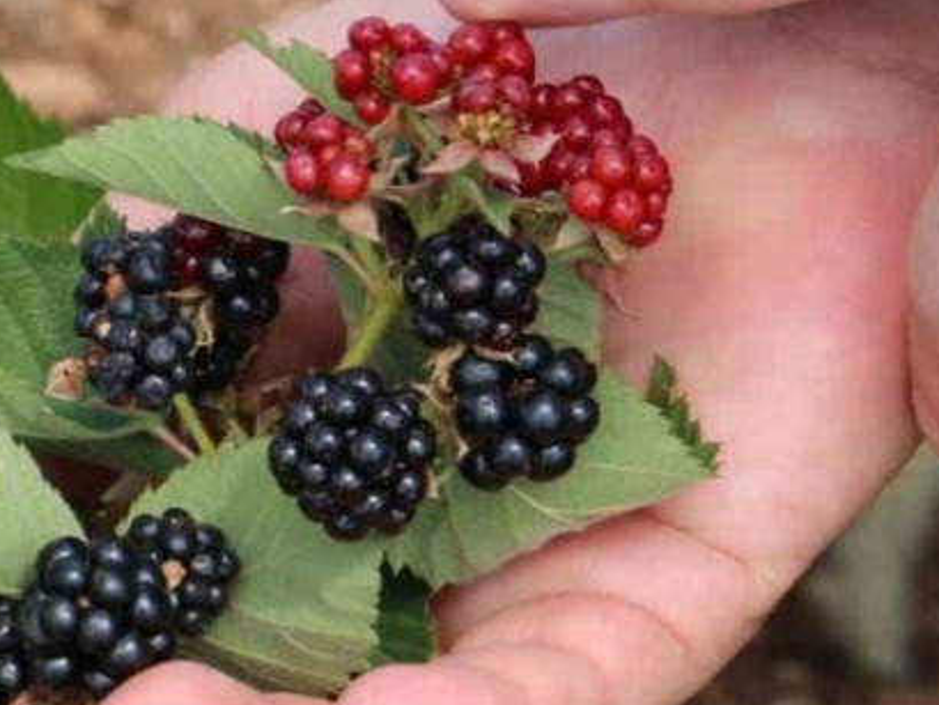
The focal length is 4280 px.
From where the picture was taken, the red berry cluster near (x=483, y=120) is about 21 inches away.
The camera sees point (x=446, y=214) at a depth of 21 inches.
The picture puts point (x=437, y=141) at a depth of 21 inches.
